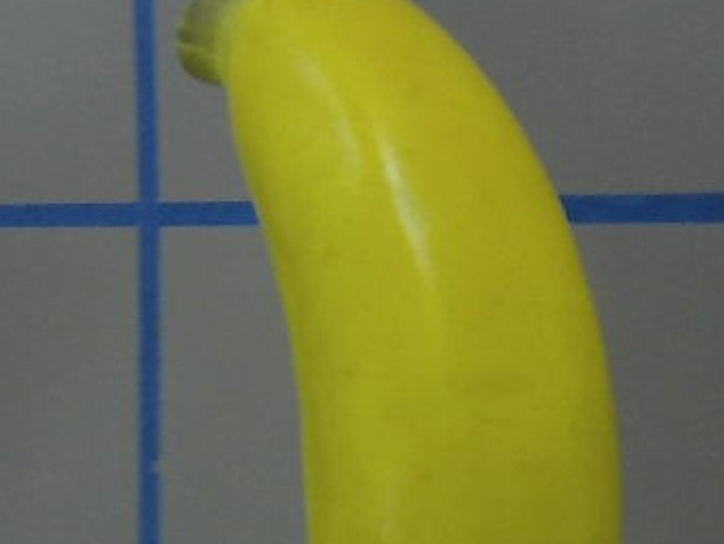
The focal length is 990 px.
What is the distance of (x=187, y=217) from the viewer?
15.69 inches

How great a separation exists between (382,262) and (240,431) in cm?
29.5

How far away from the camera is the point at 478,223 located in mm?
107

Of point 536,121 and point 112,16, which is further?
point 112,16

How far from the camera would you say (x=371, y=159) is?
11.0 centimetres

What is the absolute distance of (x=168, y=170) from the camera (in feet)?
1.318

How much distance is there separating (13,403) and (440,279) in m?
0.370

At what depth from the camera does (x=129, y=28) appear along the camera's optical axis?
16.08 inches

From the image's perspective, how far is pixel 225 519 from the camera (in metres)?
0.393

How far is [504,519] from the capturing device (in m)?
0.099

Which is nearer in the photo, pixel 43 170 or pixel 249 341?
pixel 249 341

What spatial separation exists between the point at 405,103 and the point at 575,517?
49 millimetres

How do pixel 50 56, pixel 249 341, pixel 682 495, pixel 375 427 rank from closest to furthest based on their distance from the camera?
pixel 375 427 < pixel 682 495 < pixel 249 341 < pixel 50 56

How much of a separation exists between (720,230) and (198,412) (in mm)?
209

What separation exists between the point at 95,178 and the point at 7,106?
58 millimetres

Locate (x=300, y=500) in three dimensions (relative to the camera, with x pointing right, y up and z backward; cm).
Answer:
(-2.3, -8.7, -38.0)

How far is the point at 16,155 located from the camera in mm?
432

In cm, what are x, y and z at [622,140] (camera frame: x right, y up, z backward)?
(8.8, 4.4, -33.3)

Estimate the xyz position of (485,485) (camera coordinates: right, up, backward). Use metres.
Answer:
(0.012, -0.021, -0.099)

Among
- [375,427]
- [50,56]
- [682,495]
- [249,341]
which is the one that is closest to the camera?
[375,427]

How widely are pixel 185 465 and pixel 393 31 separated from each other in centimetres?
30.7

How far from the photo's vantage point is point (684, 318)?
0.326 metres

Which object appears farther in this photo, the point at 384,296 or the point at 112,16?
the point at 112,16
